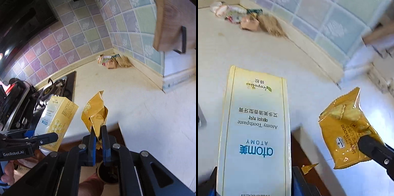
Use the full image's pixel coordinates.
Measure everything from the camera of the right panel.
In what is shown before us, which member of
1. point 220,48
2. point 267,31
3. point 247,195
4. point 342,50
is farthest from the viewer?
point 267,31

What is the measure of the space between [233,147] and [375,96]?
533 mm

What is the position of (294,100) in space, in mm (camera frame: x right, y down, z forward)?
(-3, 5, 308)

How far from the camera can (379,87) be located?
0.559 meters

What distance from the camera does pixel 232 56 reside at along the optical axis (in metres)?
0.321

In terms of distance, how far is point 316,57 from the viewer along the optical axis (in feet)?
1.409

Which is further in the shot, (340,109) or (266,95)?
(340,109)

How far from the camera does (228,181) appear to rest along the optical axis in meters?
0.078

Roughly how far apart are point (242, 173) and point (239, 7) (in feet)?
2.088

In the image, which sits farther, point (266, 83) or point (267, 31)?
point (267, 31)

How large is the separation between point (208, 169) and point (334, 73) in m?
0.362

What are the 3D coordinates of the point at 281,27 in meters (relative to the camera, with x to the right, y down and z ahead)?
(-0.033, -0.227, 0.472)

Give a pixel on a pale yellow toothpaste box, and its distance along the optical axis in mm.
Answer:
(254, 142), 98 mm

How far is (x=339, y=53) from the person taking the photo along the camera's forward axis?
39.0 centimetres

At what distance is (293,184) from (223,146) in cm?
5.5

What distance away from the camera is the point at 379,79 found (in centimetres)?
55.8

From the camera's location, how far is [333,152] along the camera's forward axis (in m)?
0.164

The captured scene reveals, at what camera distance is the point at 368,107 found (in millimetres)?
434
